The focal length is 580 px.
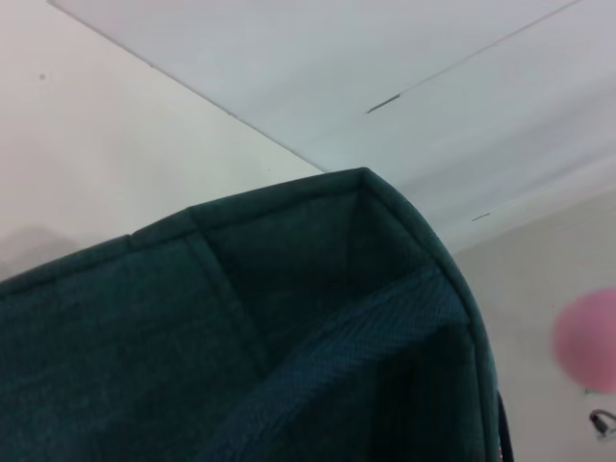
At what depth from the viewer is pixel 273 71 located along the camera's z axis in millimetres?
540

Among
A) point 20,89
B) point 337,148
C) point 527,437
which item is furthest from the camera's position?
point 527,437

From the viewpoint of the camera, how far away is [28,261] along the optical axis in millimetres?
302

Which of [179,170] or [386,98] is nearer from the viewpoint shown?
[179,170]

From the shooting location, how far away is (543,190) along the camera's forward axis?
1.22 metres

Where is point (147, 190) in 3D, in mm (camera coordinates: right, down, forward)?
(-111, -31, 422)

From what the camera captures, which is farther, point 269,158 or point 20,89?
point 269,158

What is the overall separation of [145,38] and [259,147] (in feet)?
0.66

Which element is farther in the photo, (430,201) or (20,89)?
(430,201)

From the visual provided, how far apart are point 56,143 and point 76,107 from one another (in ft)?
0.14

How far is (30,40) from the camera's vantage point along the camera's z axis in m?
0.37

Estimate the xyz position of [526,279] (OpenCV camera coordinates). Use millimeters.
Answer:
(561, 115, 1477)

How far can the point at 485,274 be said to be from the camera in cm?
150.7

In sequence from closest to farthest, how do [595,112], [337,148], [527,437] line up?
[337,148]
[595,112]
[527,437]

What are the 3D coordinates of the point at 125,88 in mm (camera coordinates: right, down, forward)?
(-132, -110, 444)

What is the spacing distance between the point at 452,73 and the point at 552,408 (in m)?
1.11

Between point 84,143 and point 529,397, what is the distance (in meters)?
1.38

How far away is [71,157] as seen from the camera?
0.36 m

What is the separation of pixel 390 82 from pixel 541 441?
118.2 cm

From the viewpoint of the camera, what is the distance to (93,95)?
40.6 centimetres

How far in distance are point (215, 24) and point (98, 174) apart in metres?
0.16

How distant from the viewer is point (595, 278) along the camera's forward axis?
56.28 inches

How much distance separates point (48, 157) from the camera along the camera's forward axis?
344 mm
